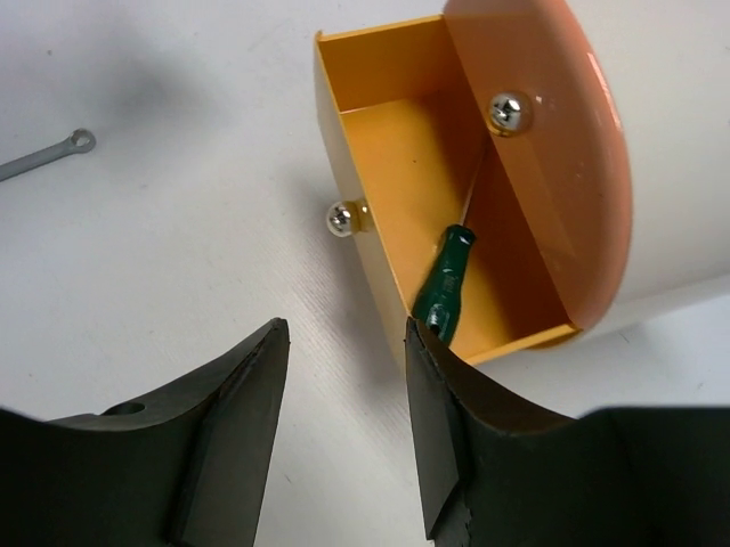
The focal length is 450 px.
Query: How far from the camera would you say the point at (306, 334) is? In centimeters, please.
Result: Looks like 39.3 cm.
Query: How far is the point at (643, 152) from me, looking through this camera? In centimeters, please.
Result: Approximately 18.1 cm.
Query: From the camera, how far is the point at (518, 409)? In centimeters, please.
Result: Close to 7.6 cm.
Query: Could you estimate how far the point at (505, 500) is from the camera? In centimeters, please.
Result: Approximately 5.6 cm.
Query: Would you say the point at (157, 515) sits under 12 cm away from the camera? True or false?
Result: true
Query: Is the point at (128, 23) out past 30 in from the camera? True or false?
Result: false
